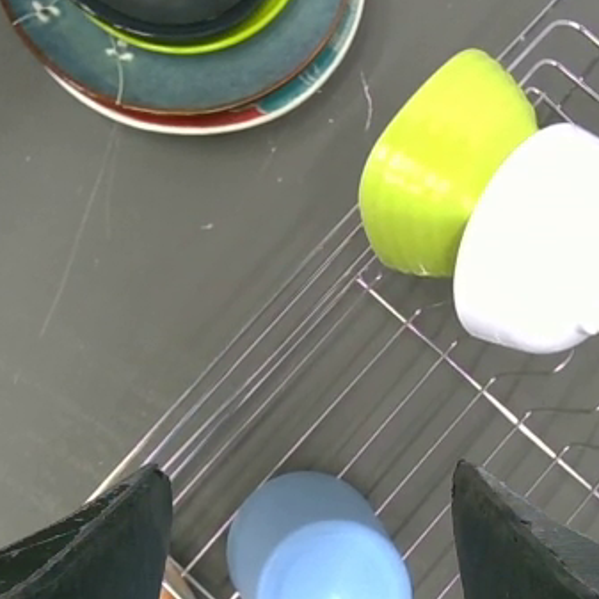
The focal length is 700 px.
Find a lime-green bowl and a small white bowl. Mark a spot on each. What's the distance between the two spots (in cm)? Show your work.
Lime-green bowl: pixel (432, 160), depth ~ 30.4 cm
Small white bowl: pixel (555, 262), depth ~ 29.9 cm
Gap across the image ~ 6.9 cm
Depth gap = 30.4 - 29.9 = 0.5 cm
Total distance = sqrt(gap across the image**2 + depth gap**2) = sqrt(6.9**2 + 0.5**2) = 6.9 cm
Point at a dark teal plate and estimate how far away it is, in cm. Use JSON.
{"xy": [121, 75], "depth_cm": 40.6}
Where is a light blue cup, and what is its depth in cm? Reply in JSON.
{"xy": [319, 575], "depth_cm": 26.5}
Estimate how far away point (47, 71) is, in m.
0.432
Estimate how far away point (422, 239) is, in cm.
32.7
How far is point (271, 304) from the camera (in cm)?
43.2
